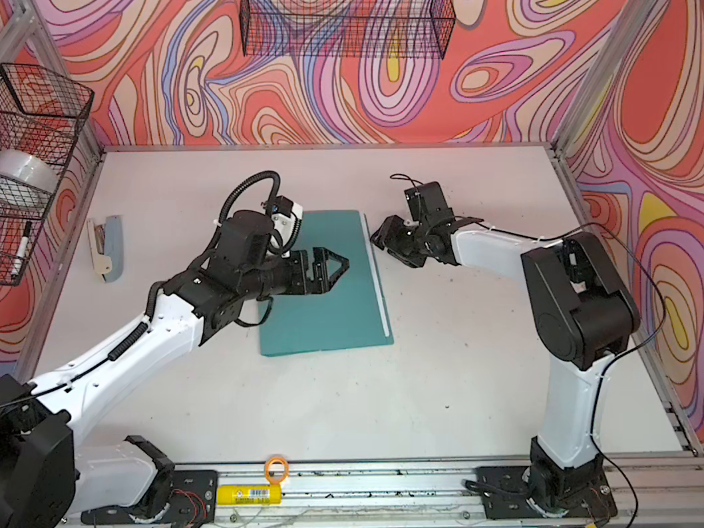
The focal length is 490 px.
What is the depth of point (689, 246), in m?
0.849
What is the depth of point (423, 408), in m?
0.839
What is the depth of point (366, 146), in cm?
128.3
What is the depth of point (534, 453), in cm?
68.9
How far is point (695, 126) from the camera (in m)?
0.846
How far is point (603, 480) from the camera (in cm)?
75.8
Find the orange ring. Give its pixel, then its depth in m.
(273, 459), 0.773 m
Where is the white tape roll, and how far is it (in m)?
(32, 169), 0.772 m
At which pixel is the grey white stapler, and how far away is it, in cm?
(106, 238), 102.5 cm
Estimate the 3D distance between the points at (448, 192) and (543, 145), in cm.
33.8
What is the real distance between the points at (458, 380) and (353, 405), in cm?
19.5
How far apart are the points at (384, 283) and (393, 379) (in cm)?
18.9
